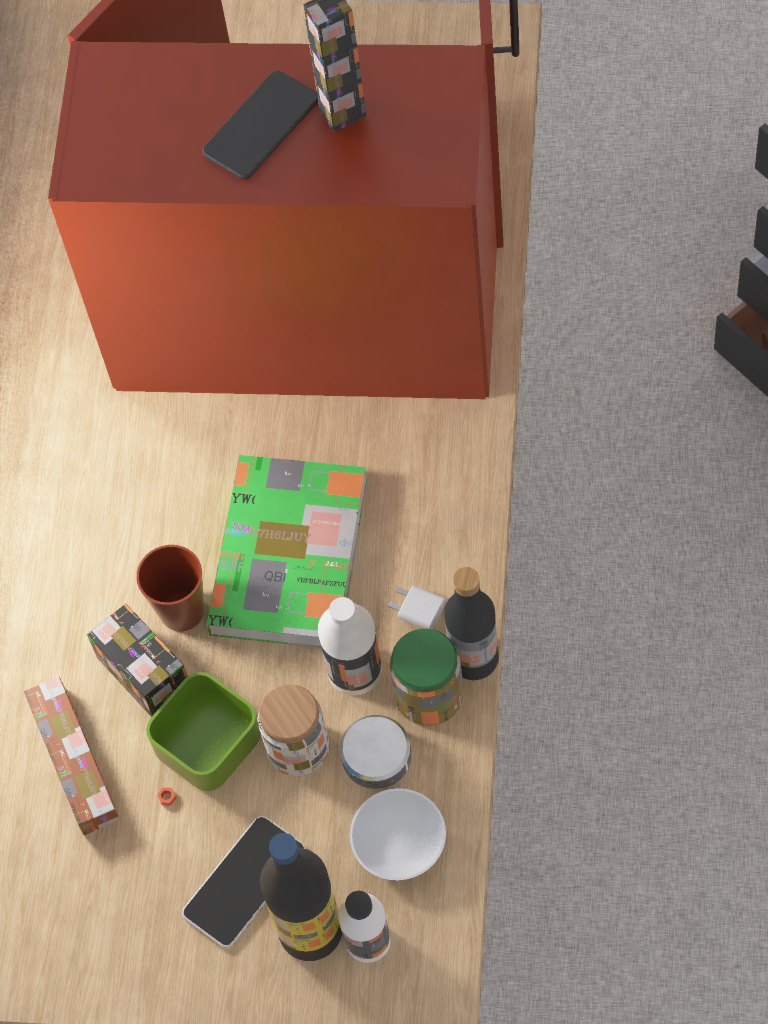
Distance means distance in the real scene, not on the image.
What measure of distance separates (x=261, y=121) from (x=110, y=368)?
0.473m

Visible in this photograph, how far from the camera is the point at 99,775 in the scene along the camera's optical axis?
3005 millimetres

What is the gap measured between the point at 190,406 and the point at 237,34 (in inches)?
23.60

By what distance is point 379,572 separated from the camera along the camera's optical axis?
314.2 cm

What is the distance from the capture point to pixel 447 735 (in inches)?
119.61

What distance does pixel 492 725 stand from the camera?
9.973 ft

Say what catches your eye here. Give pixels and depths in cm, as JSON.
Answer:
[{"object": "jar", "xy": [293, 730], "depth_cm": 292.7}, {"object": "bin", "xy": [203, 731], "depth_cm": 306.0}]

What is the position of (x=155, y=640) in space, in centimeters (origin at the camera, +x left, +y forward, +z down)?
(27.8, 304.1, 15.6)

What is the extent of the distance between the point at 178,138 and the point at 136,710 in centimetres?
70.3

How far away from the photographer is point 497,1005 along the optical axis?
3.690 metres

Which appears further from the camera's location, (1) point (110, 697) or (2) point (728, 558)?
(2) point (728, 558)

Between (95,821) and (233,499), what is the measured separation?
0.450 metres

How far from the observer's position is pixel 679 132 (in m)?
4.355

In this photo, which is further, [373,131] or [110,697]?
[110,697]

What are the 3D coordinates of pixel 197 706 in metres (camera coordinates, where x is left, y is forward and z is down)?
(0.229, 3.075, 0.239)

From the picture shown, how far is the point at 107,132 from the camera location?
2925mm

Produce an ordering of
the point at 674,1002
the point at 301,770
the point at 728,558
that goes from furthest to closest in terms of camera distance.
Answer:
the point at 728,558 > the point at 674,1002 > the point at 301,770

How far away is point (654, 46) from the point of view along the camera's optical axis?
4440 millimetres
